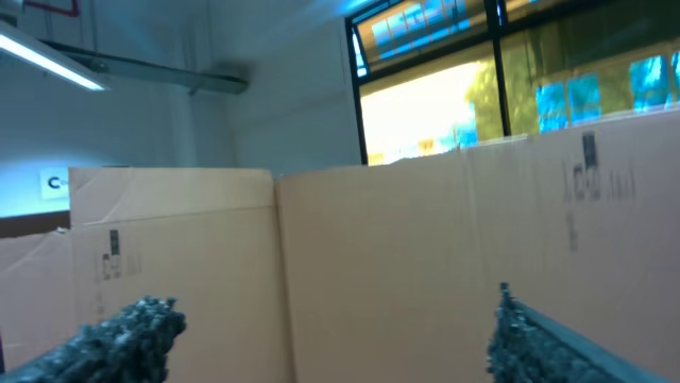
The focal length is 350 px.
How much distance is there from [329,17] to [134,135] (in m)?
2.374

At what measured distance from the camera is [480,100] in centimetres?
282.3

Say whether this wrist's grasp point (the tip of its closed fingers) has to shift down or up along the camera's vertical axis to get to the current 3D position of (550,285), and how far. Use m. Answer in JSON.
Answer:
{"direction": "down", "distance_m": 0.163}

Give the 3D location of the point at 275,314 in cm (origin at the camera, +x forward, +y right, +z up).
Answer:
(128.0, -22.8, -46.2)

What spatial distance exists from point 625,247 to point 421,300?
1.485 ft

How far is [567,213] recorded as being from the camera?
0.682 meters

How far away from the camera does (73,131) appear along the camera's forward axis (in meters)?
3.282

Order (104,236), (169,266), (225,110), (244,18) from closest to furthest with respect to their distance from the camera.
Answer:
(104,236) < (169,266) < (244,18) < (225,110)

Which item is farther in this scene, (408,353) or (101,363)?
(408,353)

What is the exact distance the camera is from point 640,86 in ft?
7.601

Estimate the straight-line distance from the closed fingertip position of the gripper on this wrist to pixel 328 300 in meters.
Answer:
1.075

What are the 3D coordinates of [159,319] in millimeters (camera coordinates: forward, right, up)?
(86, -45, -33)

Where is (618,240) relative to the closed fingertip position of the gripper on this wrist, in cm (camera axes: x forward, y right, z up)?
(53.8, 52.2, -6.0)

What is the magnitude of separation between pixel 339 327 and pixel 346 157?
226.1cm

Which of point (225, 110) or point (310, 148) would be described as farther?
point (225, 110)

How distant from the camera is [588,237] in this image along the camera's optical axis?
662mm

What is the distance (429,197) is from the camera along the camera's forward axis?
0.871 m

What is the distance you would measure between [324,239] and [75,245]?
2.179 ft

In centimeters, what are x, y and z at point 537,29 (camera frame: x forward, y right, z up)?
(263.0, 153.9, 123.5)

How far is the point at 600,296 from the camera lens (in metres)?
0.655

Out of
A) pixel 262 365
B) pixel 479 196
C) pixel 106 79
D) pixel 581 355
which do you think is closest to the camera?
pixel 581 355

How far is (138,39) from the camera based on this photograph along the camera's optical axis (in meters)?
3.727

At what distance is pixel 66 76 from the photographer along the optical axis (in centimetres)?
292.4

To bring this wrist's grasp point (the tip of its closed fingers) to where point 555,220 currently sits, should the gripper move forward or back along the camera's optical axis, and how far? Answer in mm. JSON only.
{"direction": "forward", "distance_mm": 602}

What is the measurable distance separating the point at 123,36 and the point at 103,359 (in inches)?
177.65

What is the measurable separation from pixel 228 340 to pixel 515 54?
9.395 feet

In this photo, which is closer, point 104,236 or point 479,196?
point 479,196
